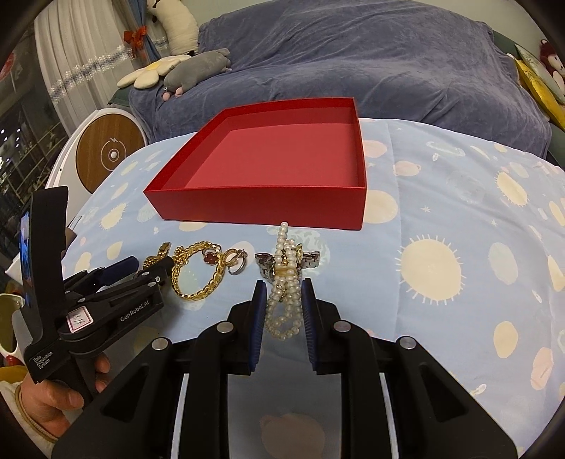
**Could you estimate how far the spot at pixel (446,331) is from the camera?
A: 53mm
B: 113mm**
B

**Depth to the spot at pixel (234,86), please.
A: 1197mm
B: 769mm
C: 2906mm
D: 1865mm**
B

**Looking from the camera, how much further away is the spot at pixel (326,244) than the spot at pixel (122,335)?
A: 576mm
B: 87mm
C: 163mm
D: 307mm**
B

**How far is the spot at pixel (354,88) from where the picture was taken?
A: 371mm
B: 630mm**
B

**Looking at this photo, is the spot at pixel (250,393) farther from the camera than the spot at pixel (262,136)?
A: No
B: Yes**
A

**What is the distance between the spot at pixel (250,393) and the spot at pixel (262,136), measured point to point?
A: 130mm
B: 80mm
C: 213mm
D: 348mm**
D

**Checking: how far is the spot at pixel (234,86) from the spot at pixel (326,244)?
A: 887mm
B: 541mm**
A

